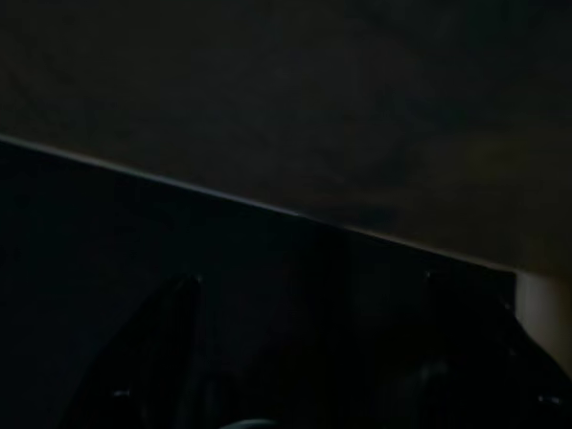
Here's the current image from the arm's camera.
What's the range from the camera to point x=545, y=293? 83.9 cm
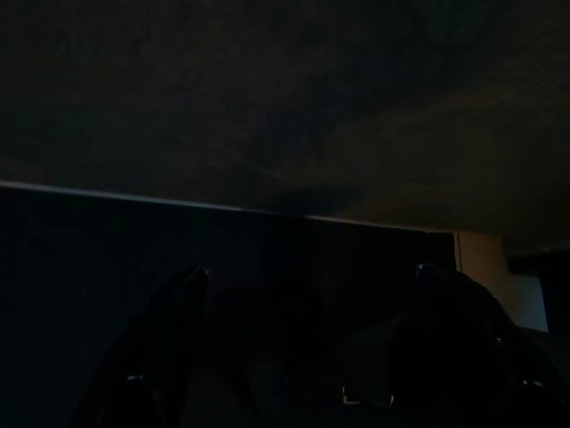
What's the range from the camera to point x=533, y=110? 28.1 cm
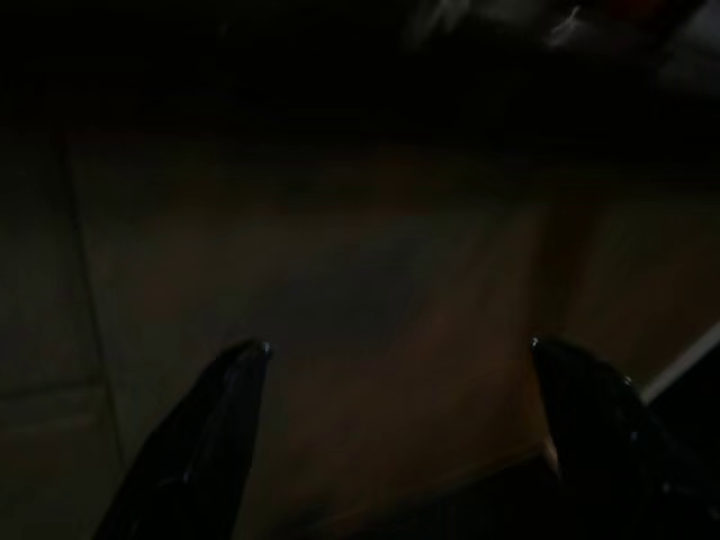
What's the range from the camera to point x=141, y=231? 22.3 cm
